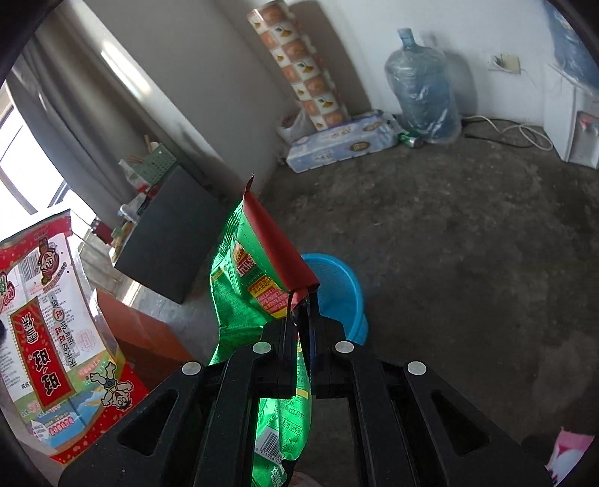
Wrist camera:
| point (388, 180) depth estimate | 792 millimetres |
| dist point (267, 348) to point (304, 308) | 33 millimetres |
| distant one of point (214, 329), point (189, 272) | Point (189, 272) |
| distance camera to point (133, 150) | 871 millimetres |
